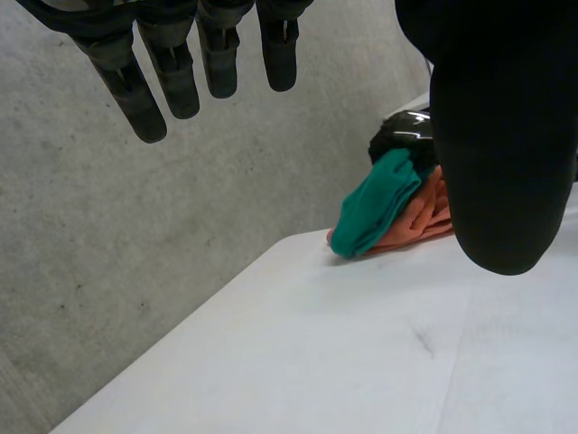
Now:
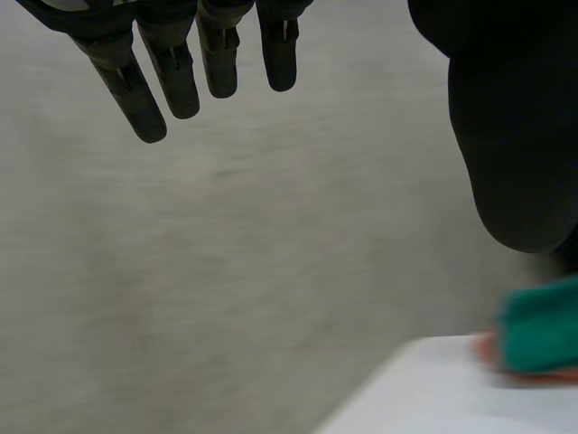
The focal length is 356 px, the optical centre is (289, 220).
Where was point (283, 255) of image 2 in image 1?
[123, 149]
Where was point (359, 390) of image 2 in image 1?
[213, 285]
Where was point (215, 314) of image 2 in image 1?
[33, 209]
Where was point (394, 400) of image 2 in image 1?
[243, 289]
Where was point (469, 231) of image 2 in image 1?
[328, 143]
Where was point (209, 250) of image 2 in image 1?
[18, 134]
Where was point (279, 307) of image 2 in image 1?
[119, 205]
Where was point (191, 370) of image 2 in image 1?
[3, 271]
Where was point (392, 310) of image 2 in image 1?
[249, 211]
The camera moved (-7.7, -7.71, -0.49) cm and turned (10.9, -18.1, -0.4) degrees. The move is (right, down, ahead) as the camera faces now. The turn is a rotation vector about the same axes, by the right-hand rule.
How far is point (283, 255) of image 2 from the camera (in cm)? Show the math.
In image 1: (123, 149)
Lens distortion: small
Without the rotation = (123, 149) rotated by (-10.9, 18.1, 0.4) degrees = (248, 221)
Disparity in x = 248 - 283 = -35 px
Pixels from centre = 248 - 289 = -41 px
Depth = (focal length * move right - pixels from centre * move ahead) / disparity = (356 * (-7.7) - (-41) * (-0.49)) / (-35) = (-2741.2 - 20.09) / (-35) = -2761.29 / (-35) = 78.9 cm
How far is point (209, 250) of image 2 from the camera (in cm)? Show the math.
In image 1: (18, 134)
Lens distortion: small
Without the rotation = (18, 134) rotated by (-10.9, 18.1, 0.4) degrees = (170, 210)
Disparity in y = 210 - 250 = -40 px
Pixels from centre = 210 - 220 = -10 px
Depth = (focal length * move down - pixels from centre * move ahead) / disparity = (356 * (-7.71) - (-10) * (-0.49)) / (-40) = (-2744.76 - 4.9) / (-40) = -2749.66 / (-40) = 68.7 cm
